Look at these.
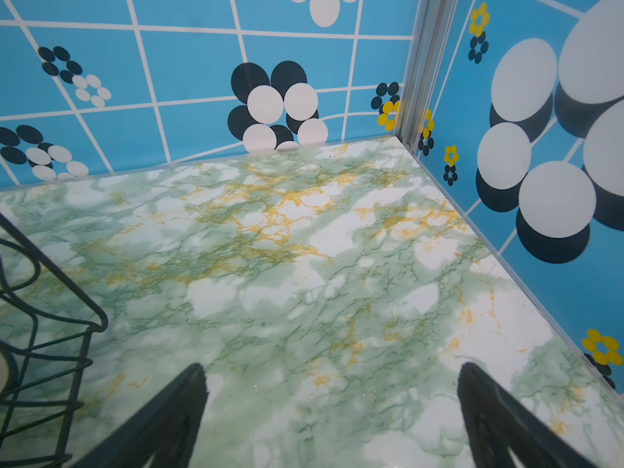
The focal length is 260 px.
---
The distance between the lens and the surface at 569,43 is 9.3 inches.
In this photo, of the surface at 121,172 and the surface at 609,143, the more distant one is the surface at 121,172.
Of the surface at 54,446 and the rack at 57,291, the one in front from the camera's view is the surface at 54,446.
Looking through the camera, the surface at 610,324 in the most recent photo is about 9.3 inches away.
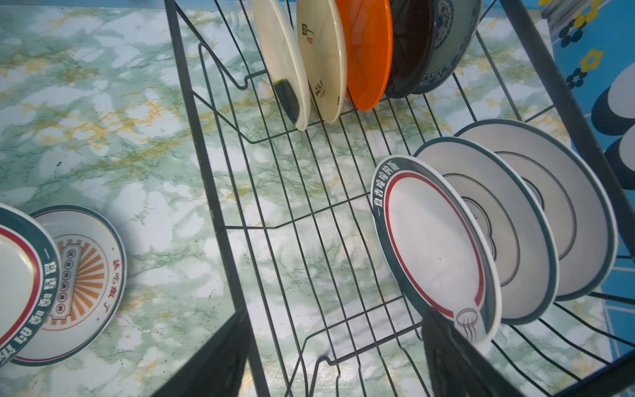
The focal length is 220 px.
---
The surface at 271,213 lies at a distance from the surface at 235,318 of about 9.1 inches.
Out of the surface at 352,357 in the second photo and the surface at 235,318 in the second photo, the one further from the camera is the surface at 352,357 in the second photo.
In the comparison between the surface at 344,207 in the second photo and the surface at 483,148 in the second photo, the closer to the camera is the surface at 483,148 in the second photo.
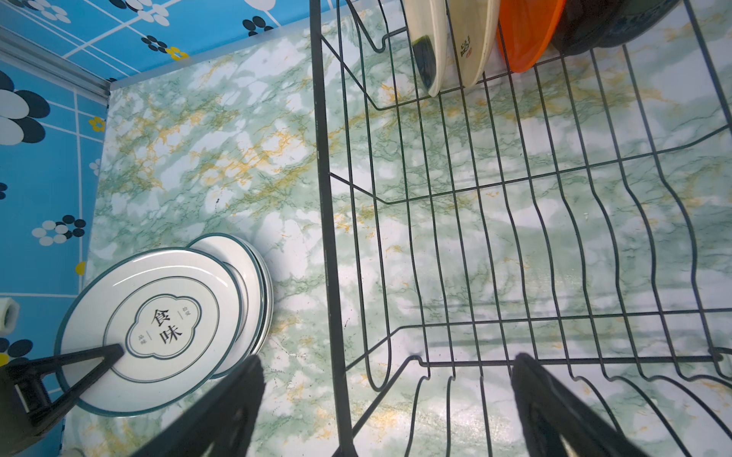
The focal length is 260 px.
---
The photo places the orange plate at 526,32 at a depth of 9.7 inches.
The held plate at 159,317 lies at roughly 13.8 inches from the camera.
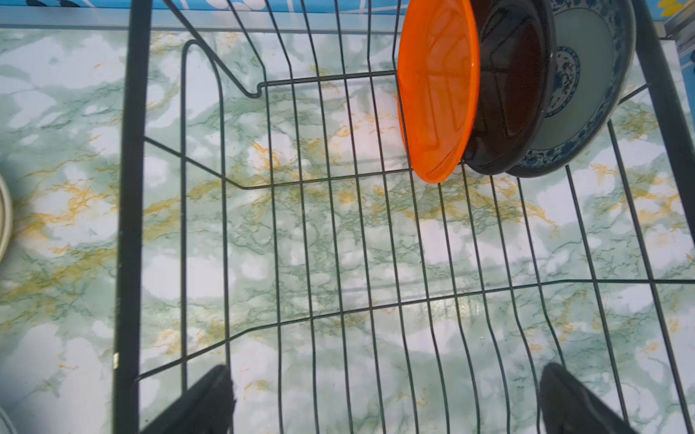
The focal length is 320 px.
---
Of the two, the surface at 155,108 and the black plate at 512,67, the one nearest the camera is the black plate at 512,67.
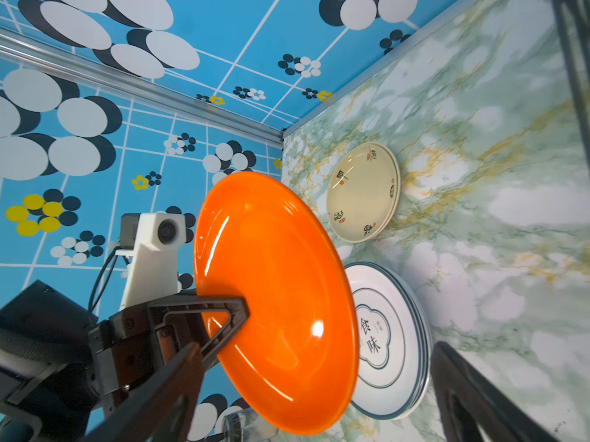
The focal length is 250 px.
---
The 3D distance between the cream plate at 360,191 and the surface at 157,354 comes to 12.8 inches.
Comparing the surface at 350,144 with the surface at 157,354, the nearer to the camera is the surface at 157,354.
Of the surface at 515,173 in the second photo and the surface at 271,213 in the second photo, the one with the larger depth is the surface at 271,213 in the second photo.
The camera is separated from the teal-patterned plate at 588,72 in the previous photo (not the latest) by 8.4 inches.
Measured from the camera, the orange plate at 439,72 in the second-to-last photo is 9.9 inches away.
